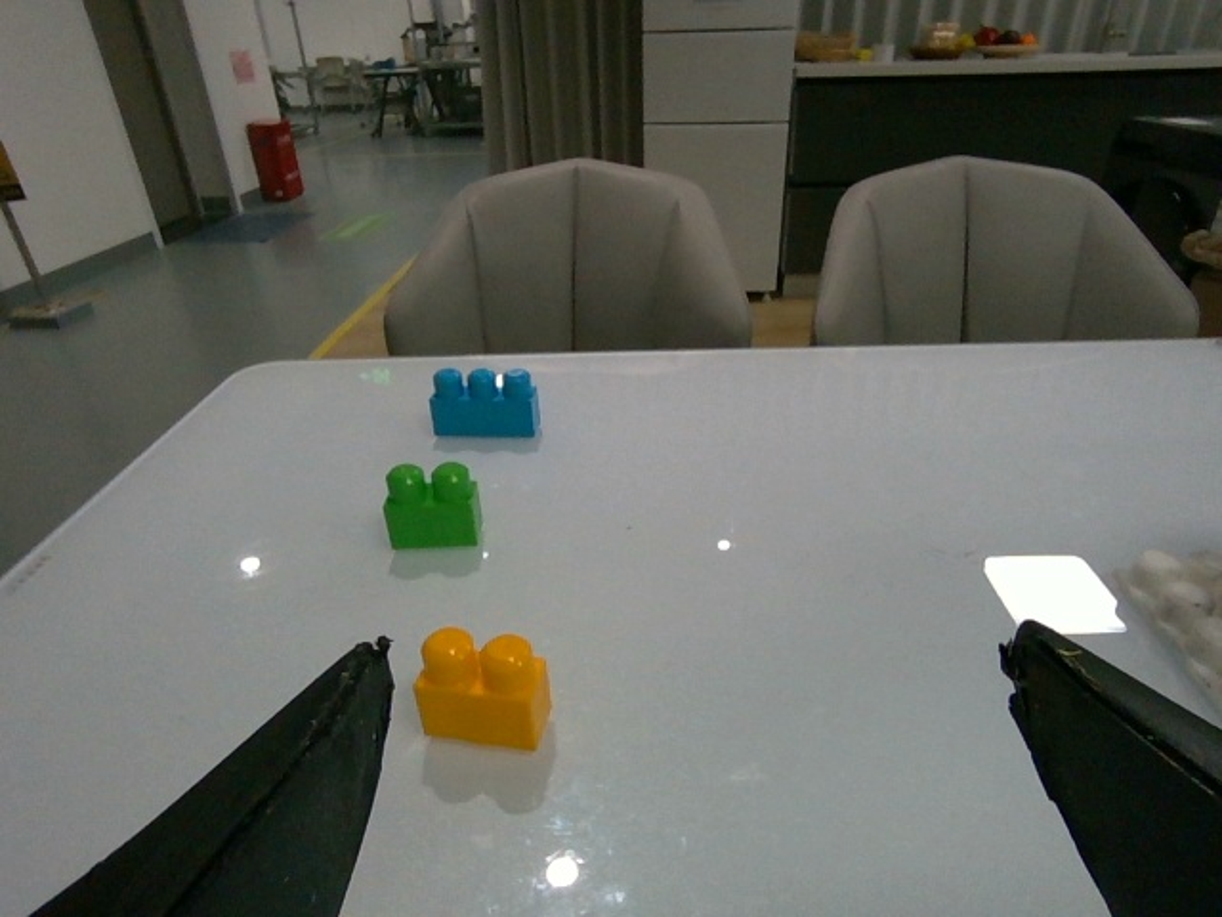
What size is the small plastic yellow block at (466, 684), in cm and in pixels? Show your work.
Physical size ≈ 6.8 cm
Endpoints: (417, 679), (548, 695)
Apparent size = √((548 − 417)² + (695 − 679)²) = 132 px
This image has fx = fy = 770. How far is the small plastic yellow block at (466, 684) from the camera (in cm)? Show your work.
Depth = focal length × physical size / apparent size = 770 × 6.8 / 132 = 39.7 cm
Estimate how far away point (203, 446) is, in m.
0.73
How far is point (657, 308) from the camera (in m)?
1.03
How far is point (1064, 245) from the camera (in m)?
0.99
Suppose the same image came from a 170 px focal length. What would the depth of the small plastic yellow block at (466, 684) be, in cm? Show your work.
Depth = focal length × physical size / apparent size = 170 × 6.8 / 132 = 8.8 cm
